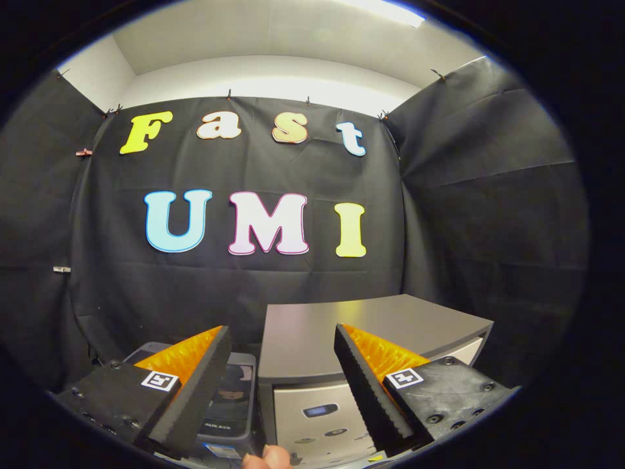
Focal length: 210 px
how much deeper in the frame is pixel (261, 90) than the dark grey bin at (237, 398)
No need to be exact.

Approx. 27 inches.

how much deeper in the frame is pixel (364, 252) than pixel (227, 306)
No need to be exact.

Approx. 9 inches.

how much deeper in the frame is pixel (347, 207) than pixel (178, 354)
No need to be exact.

Approx. 39 inches.

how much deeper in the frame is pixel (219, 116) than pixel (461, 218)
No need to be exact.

Approx. 7 inches.

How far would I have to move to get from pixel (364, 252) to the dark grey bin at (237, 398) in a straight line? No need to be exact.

Approx. 36 inches.

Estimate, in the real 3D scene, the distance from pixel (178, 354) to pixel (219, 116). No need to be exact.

Approx. 50 inches.

